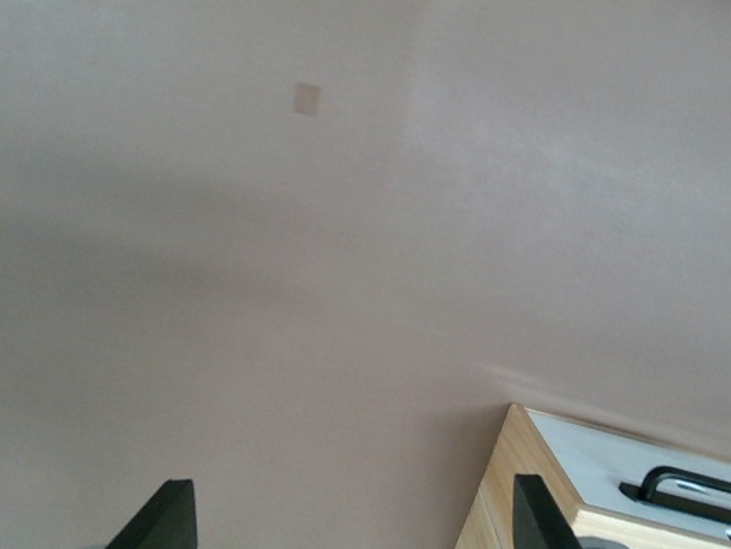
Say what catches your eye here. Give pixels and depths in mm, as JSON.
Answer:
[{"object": "handle", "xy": [721, 493], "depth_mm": 490}, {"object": "cabinet", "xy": [499, 542], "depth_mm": 550}]

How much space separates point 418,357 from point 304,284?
0.15 metres

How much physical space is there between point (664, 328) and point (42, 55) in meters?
0.72

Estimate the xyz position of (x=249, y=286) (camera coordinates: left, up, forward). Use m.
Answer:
(0.125, -0.013, 0.593)

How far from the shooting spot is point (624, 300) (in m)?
0.60

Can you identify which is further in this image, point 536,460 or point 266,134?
point 266,134

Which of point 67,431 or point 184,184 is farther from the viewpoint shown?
point 67,431

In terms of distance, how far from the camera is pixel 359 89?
0.55 metres

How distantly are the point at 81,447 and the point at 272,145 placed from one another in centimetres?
41.1

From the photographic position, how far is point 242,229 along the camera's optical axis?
58.0 cm

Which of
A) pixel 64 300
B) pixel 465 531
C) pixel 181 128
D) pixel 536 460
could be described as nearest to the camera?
pixel 536 460

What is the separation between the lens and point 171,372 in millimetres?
613

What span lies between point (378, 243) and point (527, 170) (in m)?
0.18

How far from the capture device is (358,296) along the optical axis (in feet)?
1.96

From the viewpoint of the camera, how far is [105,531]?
0.65 m

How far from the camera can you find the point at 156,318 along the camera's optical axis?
600mm

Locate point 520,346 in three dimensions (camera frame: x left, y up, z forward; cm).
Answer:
(-17.8, -8.2, 61.1)

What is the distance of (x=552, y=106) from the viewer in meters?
0.56
